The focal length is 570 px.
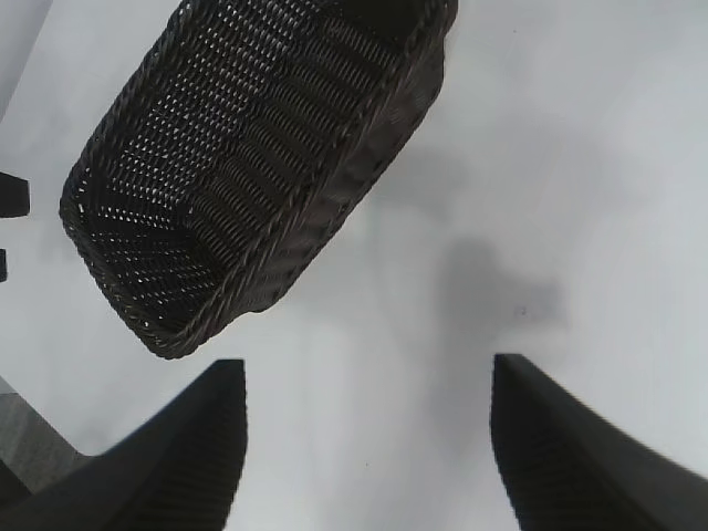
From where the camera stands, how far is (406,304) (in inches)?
14.74

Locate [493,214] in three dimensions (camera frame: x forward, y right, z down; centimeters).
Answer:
(36.3, 8.7, -2.5)

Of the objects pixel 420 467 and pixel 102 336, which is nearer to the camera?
pixel 420 467

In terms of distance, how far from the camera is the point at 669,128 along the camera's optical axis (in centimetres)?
33.0

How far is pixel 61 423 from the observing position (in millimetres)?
508

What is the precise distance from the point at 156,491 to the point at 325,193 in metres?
0.256

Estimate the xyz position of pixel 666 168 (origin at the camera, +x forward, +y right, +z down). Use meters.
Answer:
(0.325, 0.175, -0.048)

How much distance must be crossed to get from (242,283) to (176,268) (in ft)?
0.340

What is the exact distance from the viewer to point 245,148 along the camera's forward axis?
0.437 meters

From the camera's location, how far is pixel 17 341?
1.836 feet

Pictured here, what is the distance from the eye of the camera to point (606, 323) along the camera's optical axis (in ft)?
1.044

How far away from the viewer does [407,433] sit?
35.1 centimetres

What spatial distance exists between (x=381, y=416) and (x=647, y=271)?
179mm

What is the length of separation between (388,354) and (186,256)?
172 millimetres

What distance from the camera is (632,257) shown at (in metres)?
0.321

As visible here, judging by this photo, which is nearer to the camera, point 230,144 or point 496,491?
point 496,491

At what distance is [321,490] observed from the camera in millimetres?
371

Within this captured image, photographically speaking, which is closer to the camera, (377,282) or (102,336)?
(377,282)

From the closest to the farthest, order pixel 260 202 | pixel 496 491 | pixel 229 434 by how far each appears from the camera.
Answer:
pixel 229 434 → pixel 496 491 → pixel 260 202

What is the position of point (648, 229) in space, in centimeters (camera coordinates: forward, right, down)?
(32.1, 16.3, -1.3)

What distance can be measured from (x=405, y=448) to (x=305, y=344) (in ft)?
0.327

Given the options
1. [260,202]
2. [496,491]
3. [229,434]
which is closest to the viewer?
[229,434]

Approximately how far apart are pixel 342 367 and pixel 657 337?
0.623ft
